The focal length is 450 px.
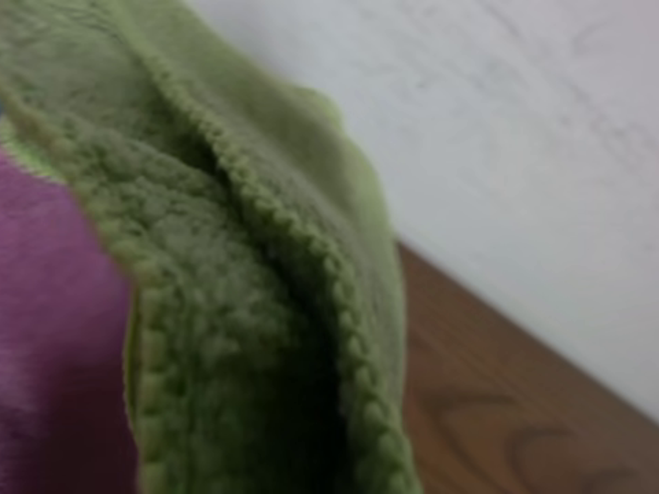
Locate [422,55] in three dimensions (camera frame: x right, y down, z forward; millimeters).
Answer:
(53, -110, 257)

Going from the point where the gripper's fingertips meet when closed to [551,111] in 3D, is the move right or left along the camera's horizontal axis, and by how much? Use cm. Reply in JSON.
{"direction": "right", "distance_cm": 13.4}

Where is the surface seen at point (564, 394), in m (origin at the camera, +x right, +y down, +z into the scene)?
(0.222, 0.139, 0.423)

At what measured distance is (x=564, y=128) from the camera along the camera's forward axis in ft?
0.891

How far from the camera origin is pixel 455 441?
32.6 cm

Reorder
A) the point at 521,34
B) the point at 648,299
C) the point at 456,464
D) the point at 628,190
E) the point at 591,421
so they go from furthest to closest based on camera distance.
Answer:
the point at 591,421
the point at 648,299
the point at 456,464
the point at 628,190
the point at 521,34

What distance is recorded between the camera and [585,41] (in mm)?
231

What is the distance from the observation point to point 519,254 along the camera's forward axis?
0.369m

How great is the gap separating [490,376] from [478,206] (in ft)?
0.464

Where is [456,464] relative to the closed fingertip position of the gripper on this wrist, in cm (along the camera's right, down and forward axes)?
(9.4, 12.2, 22.5)

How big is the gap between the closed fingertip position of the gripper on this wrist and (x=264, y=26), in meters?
0.241

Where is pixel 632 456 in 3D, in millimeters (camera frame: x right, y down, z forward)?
(311, 216, 462)

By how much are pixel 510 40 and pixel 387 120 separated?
8.6cm

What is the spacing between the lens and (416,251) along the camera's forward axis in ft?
1.180

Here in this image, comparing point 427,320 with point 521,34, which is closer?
point 521,34

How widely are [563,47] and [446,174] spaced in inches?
4.28

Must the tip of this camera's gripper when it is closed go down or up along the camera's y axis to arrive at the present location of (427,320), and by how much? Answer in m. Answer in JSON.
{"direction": "down", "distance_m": 0.022}

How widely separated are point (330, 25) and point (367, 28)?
0.022 metres

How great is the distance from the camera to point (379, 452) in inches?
2.50

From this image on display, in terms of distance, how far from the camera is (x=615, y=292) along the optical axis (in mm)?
377

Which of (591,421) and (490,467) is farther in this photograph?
(591,421)

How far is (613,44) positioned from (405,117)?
0.115 metres

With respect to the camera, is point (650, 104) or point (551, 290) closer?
point (650, 104)

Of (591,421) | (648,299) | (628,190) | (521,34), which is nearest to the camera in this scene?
(521,34)

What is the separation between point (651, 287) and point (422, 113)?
0.244 meters

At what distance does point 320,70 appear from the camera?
0.918 feet

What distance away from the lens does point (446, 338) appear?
35.0 cm
